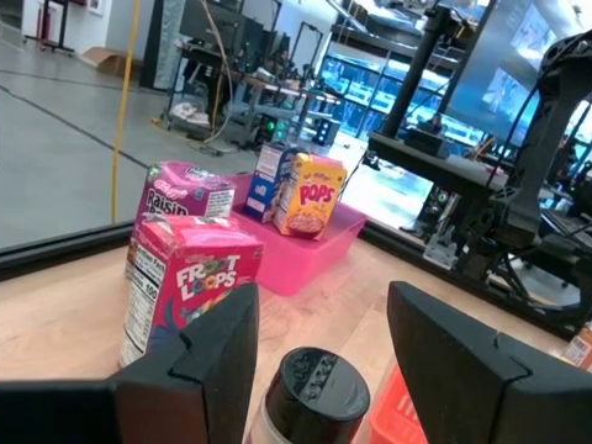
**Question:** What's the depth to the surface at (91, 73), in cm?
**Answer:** 547.1 centimetres.

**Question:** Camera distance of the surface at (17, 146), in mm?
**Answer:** 2706 millimetres.

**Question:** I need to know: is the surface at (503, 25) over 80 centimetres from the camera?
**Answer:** Yes.

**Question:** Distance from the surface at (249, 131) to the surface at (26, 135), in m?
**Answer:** 2.410 metres.

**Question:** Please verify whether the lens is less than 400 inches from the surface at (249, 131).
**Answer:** Yes.

